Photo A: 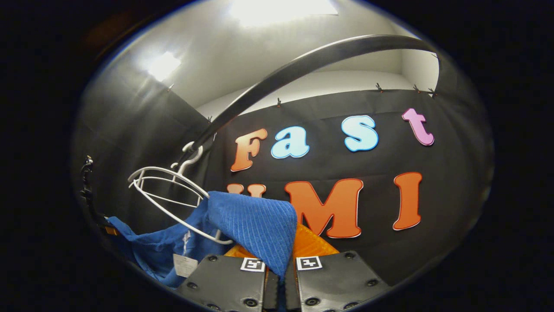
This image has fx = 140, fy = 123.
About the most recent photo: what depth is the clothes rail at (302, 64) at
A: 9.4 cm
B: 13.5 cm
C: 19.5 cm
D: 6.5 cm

A

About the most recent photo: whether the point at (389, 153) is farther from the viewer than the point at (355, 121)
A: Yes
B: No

B

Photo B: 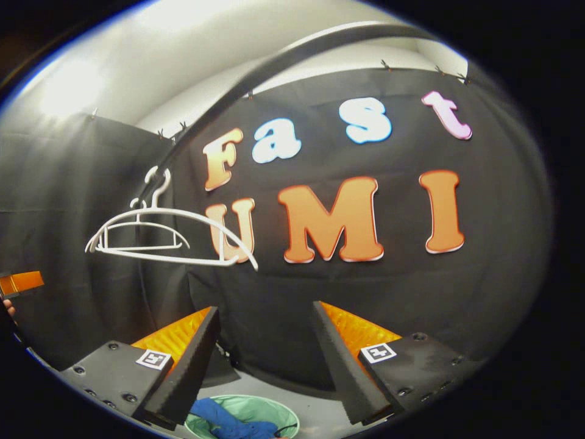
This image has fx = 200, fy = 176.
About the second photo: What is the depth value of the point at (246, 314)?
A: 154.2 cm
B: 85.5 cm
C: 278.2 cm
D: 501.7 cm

B

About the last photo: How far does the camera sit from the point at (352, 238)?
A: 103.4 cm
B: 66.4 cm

B

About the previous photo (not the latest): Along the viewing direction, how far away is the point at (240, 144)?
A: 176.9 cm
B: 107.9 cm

B

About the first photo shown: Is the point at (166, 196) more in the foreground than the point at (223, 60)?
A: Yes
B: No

A

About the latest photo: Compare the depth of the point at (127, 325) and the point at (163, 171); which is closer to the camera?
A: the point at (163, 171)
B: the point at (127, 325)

A

